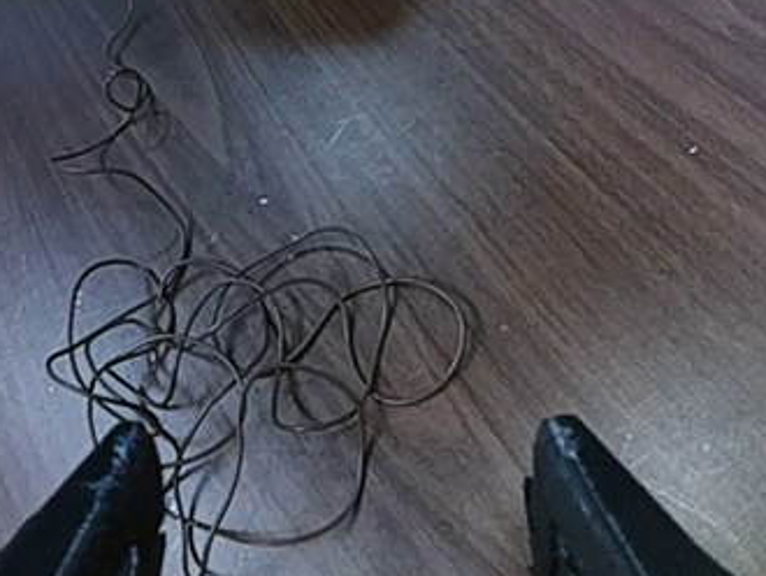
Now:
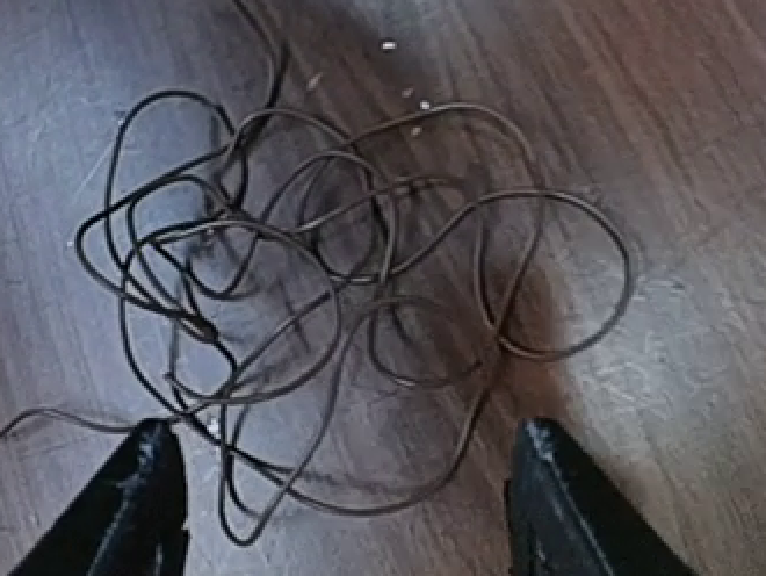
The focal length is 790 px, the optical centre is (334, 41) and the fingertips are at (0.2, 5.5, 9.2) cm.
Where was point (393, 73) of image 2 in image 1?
[269, 220]
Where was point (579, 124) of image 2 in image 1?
[410, 228]
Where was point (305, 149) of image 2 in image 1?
[212, 285]
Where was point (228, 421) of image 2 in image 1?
[182, 495]
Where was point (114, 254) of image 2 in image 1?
[80, 381]
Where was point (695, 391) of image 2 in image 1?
[540, 408]
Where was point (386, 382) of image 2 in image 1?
[294, 443]
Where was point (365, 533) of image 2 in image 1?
[298, 564]
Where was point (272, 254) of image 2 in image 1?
[199, 370]
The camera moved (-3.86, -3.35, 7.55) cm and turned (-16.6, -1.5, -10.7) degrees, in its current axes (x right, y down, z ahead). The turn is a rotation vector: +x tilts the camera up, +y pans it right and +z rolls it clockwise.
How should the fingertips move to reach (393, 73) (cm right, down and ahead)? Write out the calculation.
Match in image 1: (269, 220)
Lens distortion: small
Without the rotation = (269, 220) rotated by (16.6, 1.5, 10.7) degrees = (281, -24)
Parallax in x = 281 − 393 = -112 px
Pixels from centre = 281 − 334 = -53 px
Depth = (focal length × move right − pixels from centre × move ahead) / parallax = (790 × (-3.86) − (-53) × 7.55) / (-112) = (-3049.4 − (-400.15)) / (-112) = -2649.25 / (-112) = 23.7 cm
Right of the camera = (x − centre x) × depth / focal length = (393 − 334) × 23.7 / 790 = 1.8 cm
Down from the camera = (y − centre y) × depth / focal length = (73 − 41) × 23.7 / 790 = 1.0 cm
Offset = (right, down, depth) − fingertips = (1.8, 1.0, 23.7) − (0.2, 5.5, 9.2) = (1.6, -4.5, 14.5) cm
Would the fingertips close on that exact spot? no
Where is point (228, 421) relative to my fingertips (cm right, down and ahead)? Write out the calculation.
Match in image 1: (182, 495)
Lens distortion: too large to triangulate
Depth ≈ 20.4 cm
Right of the camera ≈ -3.0 cm
Down from the camera ≈ 10.7 cm
Offset = (right, down, depth) − fingertips = (-3.0, 10.7, 20.4) − (0.2, 5.5, 9.2) = (-3.2, 5.2, 11.2) cm
Would the fingertips close on that exact spot? no
